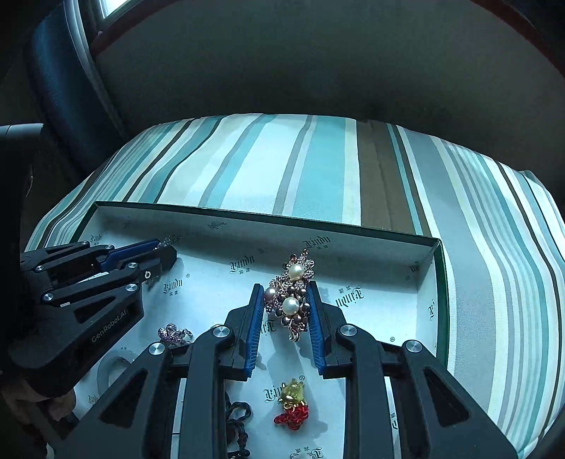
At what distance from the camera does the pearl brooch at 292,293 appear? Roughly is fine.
That's 12 cm.
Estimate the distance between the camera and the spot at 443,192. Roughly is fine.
The camera is 19 cm from the spot at 443,192.
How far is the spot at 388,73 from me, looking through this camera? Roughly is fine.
Roughly 28 cm.
